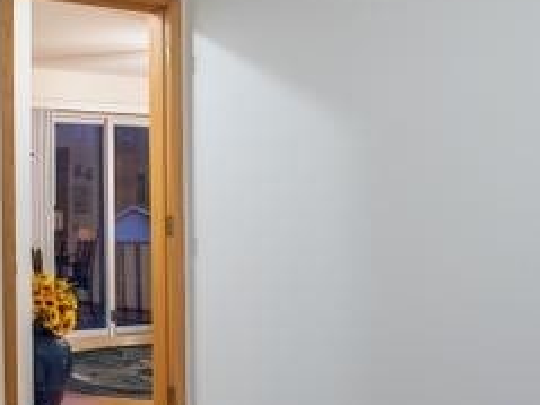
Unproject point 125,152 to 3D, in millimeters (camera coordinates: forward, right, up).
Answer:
(8756, -1356, 465)

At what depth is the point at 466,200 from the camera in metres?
3.21

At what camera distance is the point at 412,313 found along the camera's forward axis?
3370 millimetres

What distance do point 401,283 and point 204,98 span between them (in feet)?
4.37

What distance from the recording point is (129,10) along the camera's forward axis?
13.9 feet

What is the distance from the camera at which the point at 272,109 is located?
3.89m

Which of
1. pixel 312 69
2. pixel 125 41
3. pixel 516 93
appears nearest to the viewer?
pixel 516 93

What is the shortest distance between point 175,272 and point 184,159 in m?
0.51

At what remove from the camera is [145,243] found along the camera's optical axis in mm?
8940

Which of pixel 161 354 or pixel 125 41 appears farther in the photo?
pixel 125 41

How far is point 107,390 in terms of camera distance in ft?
20.5

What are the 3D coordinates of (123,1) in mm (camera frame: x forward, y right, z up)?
(4117, -648, 886)

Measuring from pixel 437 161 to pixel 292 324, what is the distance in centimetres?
91

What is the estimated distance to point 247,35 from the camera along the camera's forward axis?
403 cm

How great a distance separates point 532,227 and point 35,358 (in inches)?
125

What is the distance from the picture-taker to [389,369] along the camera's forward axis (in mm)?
3435

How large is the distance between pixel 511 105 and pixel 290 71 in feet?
3.34

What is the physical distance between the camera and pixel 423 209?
334cm

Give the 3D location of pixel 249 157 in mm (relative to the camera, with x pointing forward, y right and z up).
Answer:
(3981, -90, 189)

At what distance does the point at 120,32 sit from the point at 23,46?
5.36 ft

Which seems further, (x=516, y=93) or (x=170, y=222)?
(x=170, y=222)

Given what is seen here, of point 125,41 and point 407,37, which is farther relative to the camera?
point 125,41

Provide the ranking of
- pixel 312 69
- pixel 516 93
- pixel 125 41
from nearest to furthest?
pixel 516 93 → pixel 312 69 → pixel 125 41
